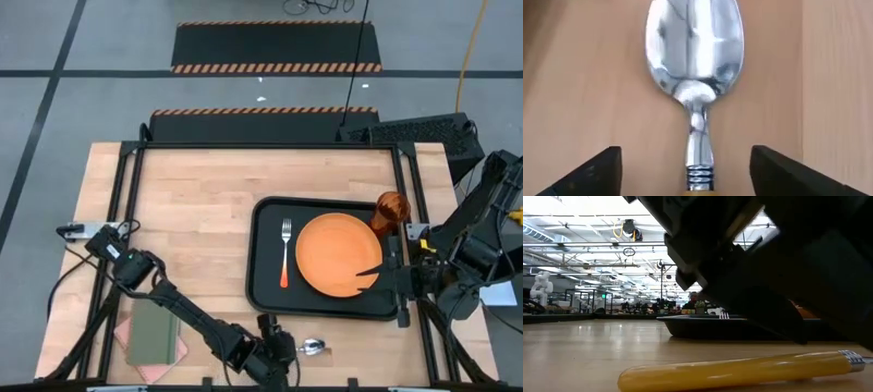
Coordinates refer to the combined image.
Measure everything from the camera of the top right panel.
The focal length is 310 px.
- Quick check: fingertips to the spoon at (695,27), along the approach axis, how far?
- Roughly 3.0 centimetres.
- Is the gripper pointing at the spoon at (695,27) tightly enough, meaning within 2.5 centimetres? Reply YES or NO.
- NO.
